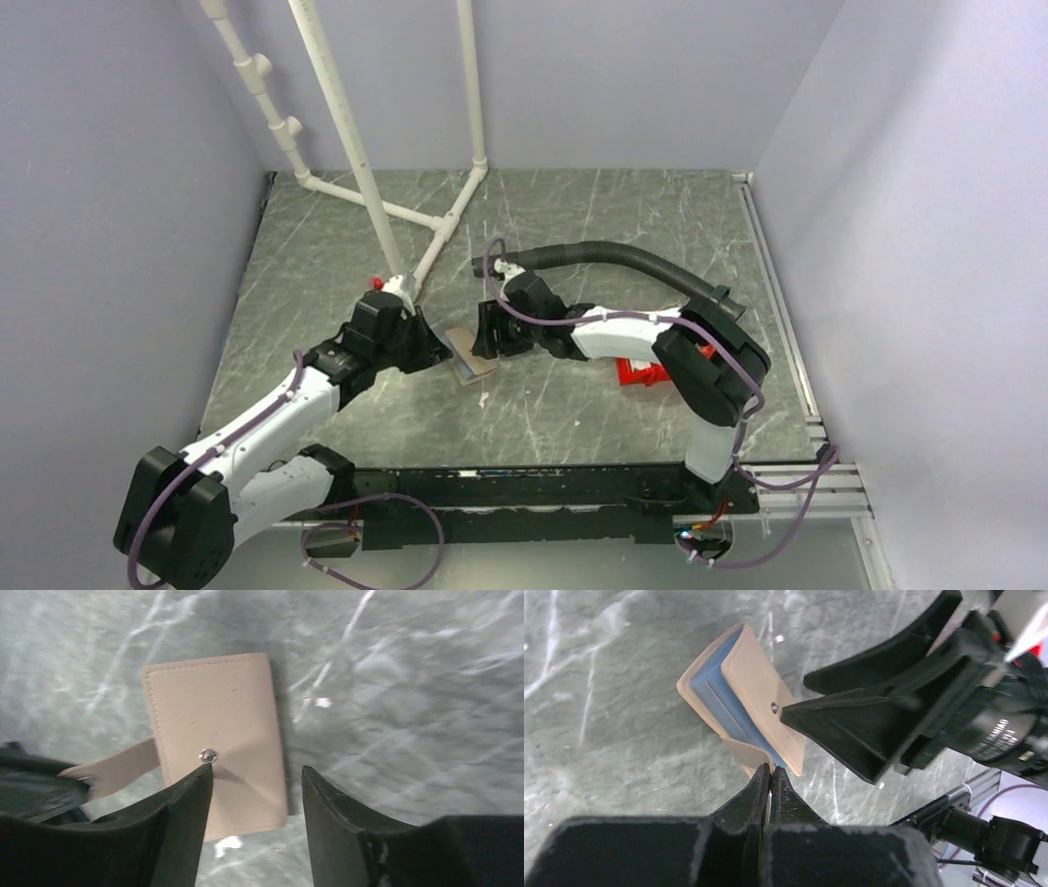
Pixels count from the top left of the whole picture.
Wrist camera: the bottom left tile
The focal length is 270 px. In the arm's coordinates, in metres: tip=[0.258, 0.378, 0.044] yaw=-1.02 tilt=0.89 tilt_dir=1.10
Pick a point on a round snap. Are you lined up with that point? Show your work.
Round snap: at (208, 755)
Going straight down, the gripper lands at: (265, 767)
Gap right in the image ≈ -0.025 m
Gap up in the image ≈ 0.008 m
Image right, in the arm's axes = (cos(yaw), sin(yaw)) = (cos(-1.02), sin(-1.02)) = (0.523, -0.852)
Image up, in the arm's axes = (-sin(yaw), cos(yaw)) = (0.852, 0.523)
Move = gap right × image right + gap up × image up = -0.025 × (0.523, -0.852) + 0.008 × (0.852, 0.523) = (-0.006, 0.025) m
Goal = tip + move = (0.258, 0.378) + (-0.006, 0.025) = (0.252, 0.403) m
Distance to move = √((-0.006)² + 0.025²) = 0.026 m
Lined up (within 0.02 m)? 0.026 ≥ 0.02, so no
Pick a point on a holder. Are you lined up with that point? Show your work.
Holder: at (215, 714)
Going straight down, the gripper lands at: (265, 767)
Gap right in the image ≈ -0.020 m
Gap up in the image ≈ 0.032 m
Image right, in the arm's axes = (cos(yaw), sin(yaw)) = (cos(-1.02), sin(-1.02)) = (0.523, -0.852)
Image up, in the arm's axes = (-sin(yaw), cos(yaw)) = (0.852, 0.523)
Move = gap right × image right + gap up × image up = -0.020 × (0.523, -0.852) + 0.032 × (0.852, 0.523) = (0.017, 0.034) m
Goal = tip + move = (0.258, 0.378) + (0.017, 0.034) = (0.275, 0.412) m
Distance to move = √(0.017² + 0.034²) = 0.038 m
Lined up (within 0.02 m)? 0.038 ≥ 0.02, so no
